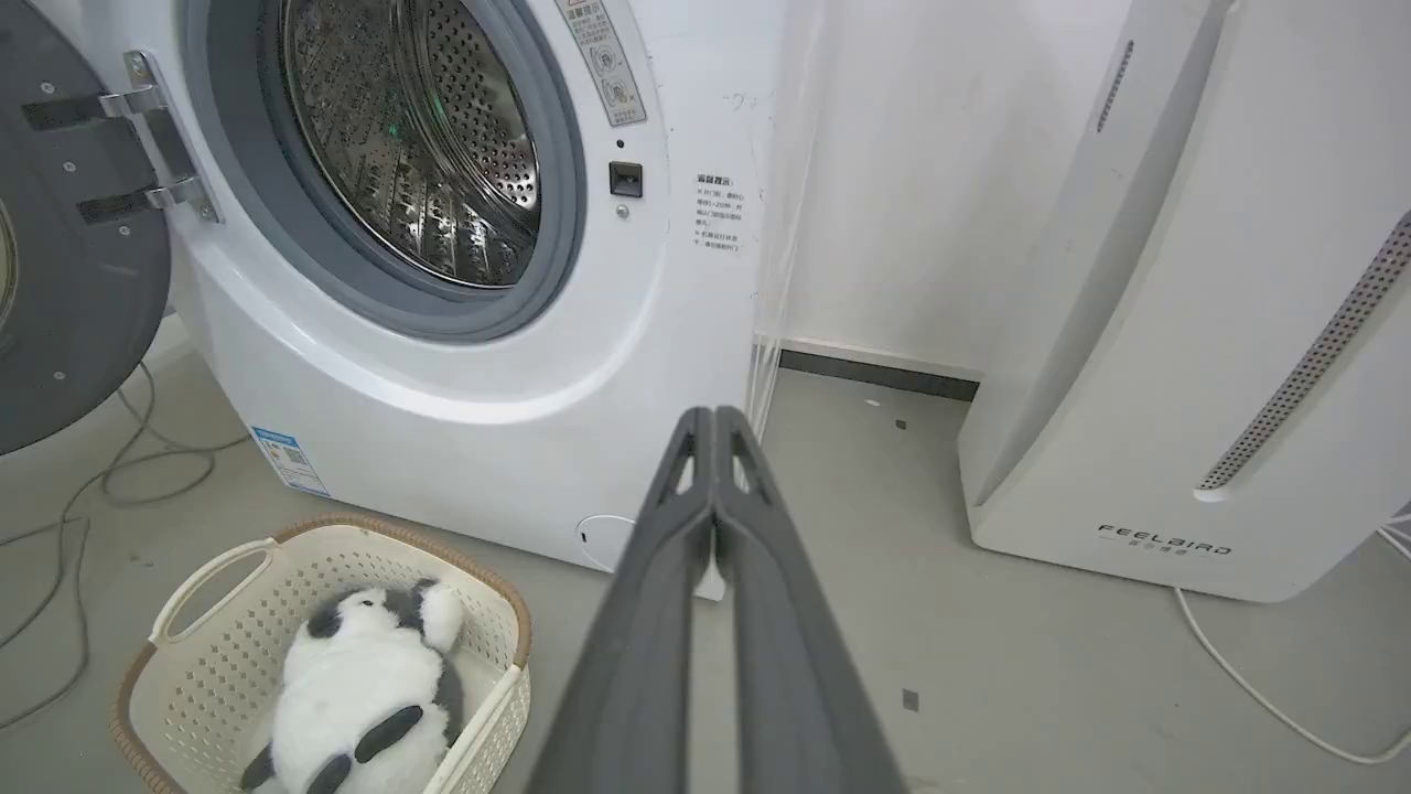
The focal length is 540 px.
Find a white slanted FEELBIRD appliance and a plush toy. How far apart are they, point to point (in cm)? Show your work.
White slanted FEELBIRD appliance: at (1187, 431), depth ~ 51.4 cm
Plush toy: at (369, 693), depth ~ 43.7 cm
Difference in the image plane ~ 77.4 cm
Depth difference = 51.4 - 43.7 = 7.7 cm
Total distance = sqrt(difference in the image plane**2 + depth difference**2) = sqrt(77.4**2 + 7.7**2) = 77.8 cm
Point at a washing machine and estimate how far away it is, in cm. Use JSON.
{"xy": [271, 172], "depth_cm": 47.6}
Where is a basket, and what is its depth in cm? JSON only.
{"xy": [193, 707], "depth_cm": 45.6}
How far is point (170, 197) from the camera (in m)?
0.452
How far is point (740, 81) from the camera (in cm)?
29.7
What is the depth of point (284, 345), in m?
0.542
